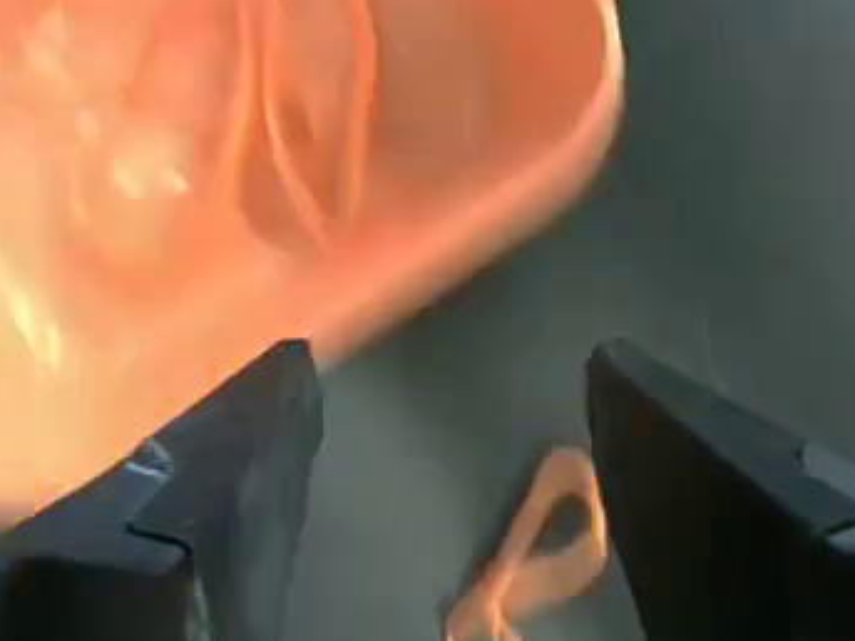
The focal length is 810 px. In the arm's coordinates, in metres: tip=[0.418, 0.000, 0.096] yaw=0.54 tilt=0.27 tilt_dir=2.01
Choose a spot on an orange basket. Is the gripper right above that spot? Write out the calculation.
Orange basket: at (197, 108)
Spot straight below the gripper: (415, 282)
Offset right in the image ≈ -0.053 m
Offset up in the image ≈ 0.044 m
Image right, in the arm's axes = (cos(yaw), sin(yaw)) = (cos(0.54), sin(0.54)) = (0.858, 0.514)
Image up, in the arm's axes = (-sin(yaw), cos(yaw)) = (-0.514, 0.858)
Move = offset right × image right + offset up × image up = -0.053 × (0.858, 0.514) + 0.044 × (-0.514, 0.858) = (-0.068, 0.011) m
Goal = tip + move = (0.418, 0.000) + (-0.068, 0.011) = (0.350, 0.011) m
Distance to move = √((-0.068)² + 0.011²) = 0.069 m
Lined up (within 0.02 m)? 0.069 ≥ 0.02, so no
